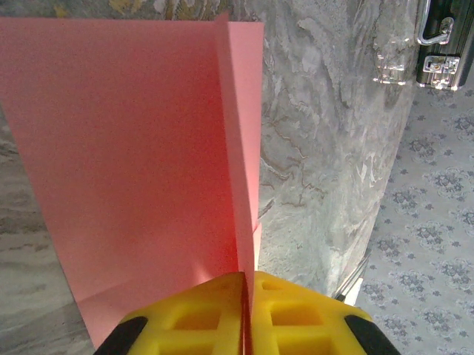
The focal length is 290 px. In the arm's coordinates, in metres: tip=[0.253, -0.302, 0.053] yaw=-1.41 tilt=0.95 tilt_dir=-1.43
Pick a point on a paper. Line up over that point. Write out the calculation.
Paper: at (124, 133)
Spot straight below the gripper: (169, 244)
Gap right in the image ≈ -0.010 m
Gap up in the image ≈ 0.047 m
Image right, in the arm's axes = (cos(yaw), sin(yaw)) = (cos(-1.41), sin(-1.41)) = (0.160, -0.987)
Image up, in the arm's axes = (-sin(yaw), cos(yaw)) = (0.987, 0.160)
Move = gap right * image right + gap up * image up = -0.010 * (0.160, -0.987) + 0.047 * (0.987, 0.160) = (0.045, 0.017) m
Goal = tip + move = (0.253, -0.302) + (0.045, 0.017) = (0.298, -0.285) m
Length of the move = sqrt(0.045^2 + 0.017^2) = 0.048 m
Lined up already (within 0.02 m)? 0.048 >= 0.02, so no
